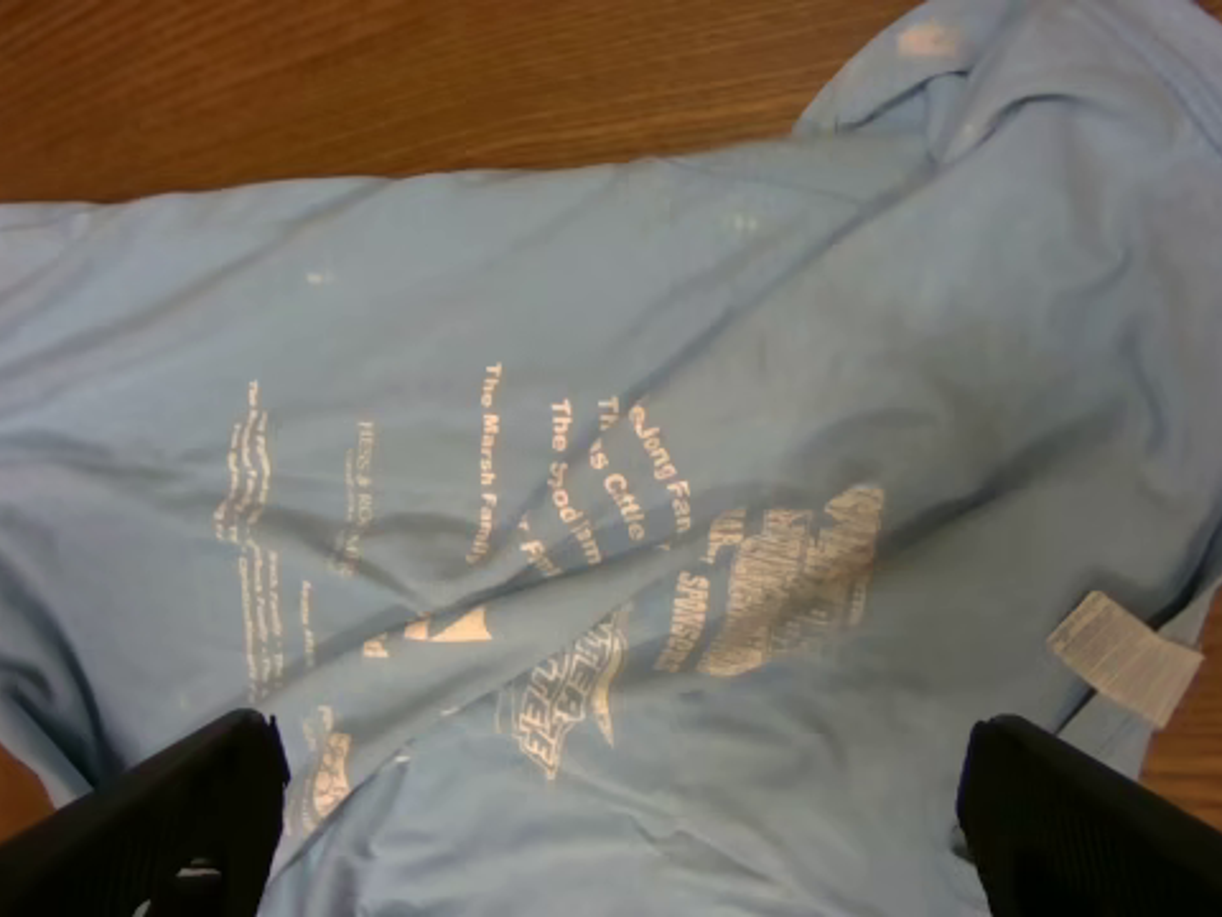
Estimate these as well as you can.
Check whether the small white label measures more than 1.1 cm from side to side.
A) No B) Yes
B)
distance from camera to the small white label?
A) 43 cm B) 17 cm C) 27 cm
C)
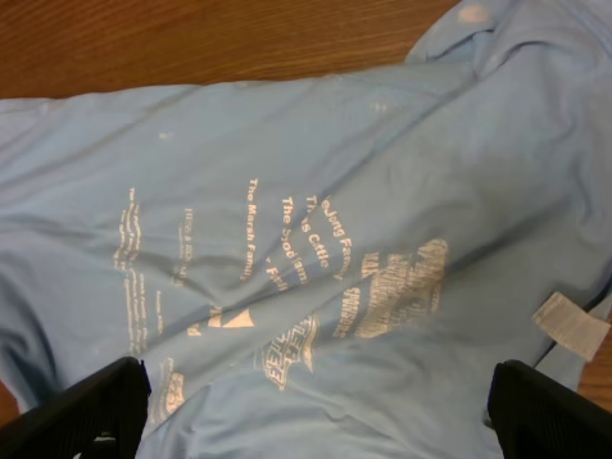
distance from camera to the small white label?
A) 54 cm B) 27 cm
B)
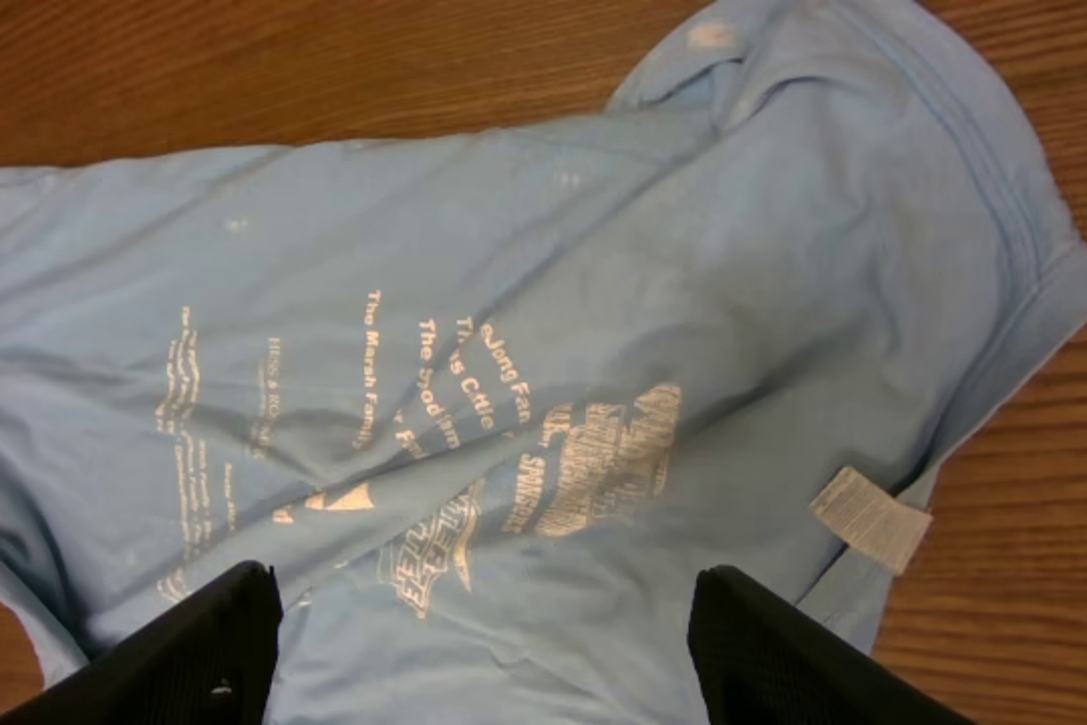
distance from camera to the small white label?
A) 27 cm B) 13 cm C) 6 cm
A)
